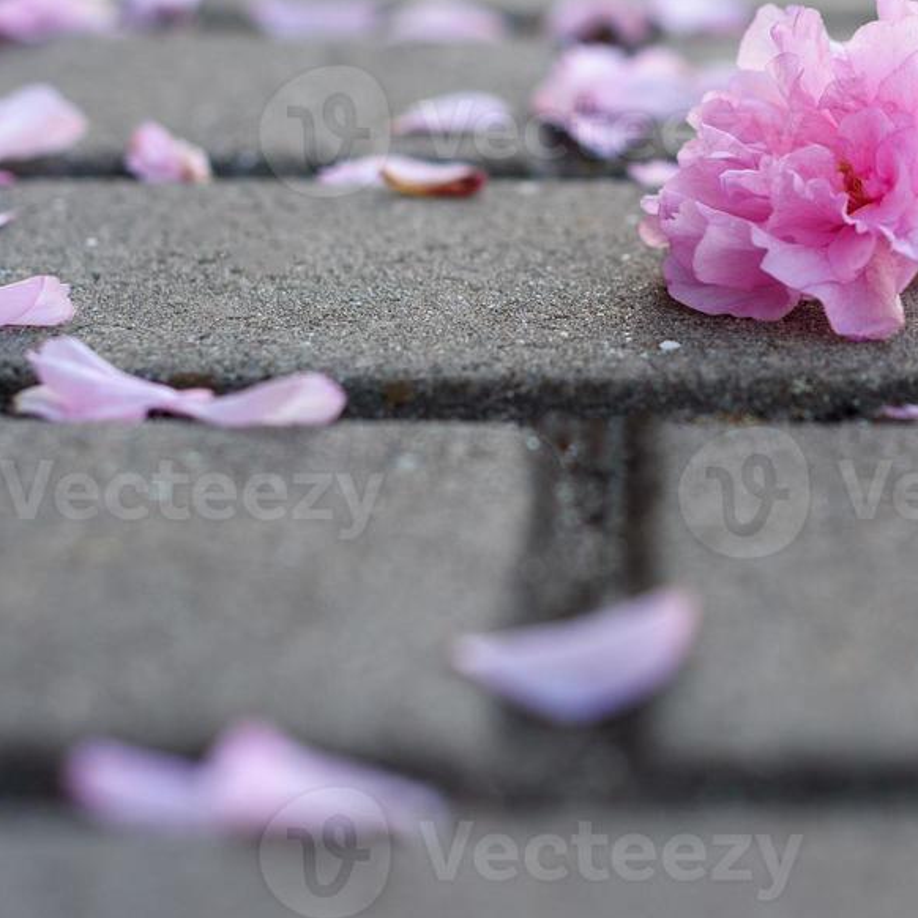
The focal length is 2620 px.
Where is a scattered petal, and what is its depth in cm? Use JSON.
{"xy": [585, 658], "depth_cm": 25.5}
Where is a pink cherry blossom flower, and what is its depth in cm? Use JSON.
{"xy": [852, 172], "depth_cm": 31.0}
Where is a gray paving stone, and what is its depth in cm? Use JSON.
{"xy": [614, 309], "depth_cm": 32.3}
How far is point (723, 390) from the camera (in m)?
0.31
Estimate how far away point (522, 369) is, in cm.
30.8
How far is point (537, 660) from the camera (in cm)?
25.6
